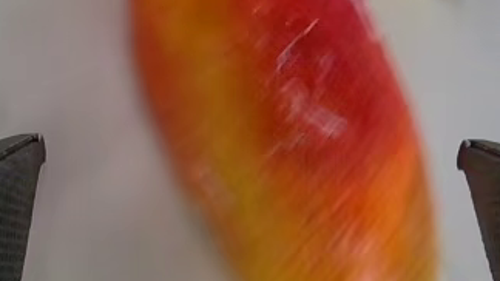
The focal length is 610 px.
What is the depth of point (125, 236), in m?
0.125
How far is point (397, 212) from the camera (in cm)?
12.6
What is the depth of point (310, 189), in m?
0.118
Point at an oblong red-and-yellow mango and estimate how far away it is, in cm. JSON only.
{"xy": [300, 113], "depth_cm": 11.6}
